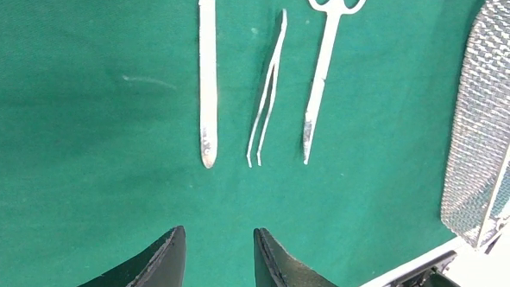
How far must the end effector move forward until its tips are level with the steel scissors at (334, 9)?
around 15.2 cm

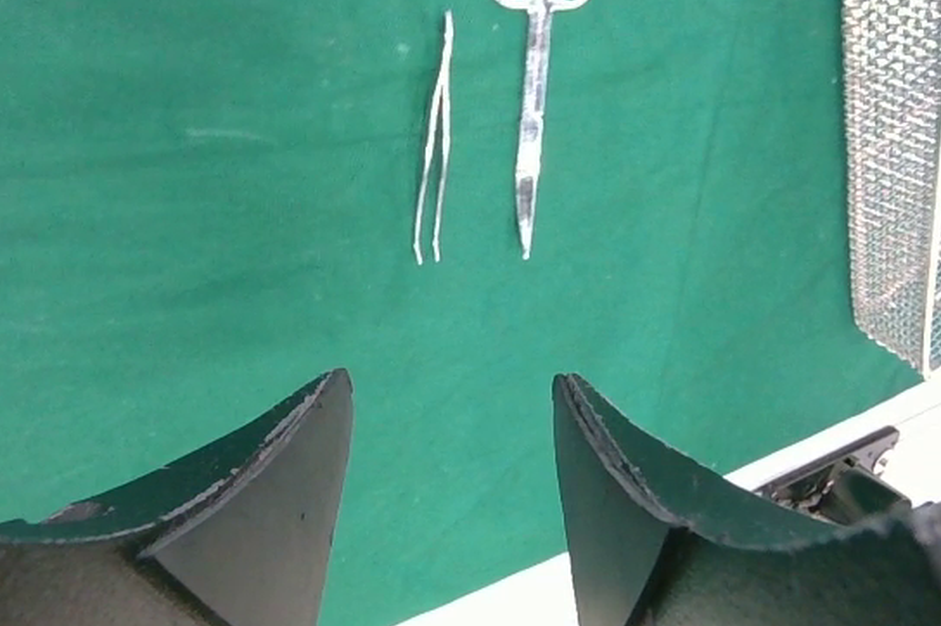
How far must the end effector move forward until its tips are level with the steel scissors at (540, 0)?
around 18.5 cm

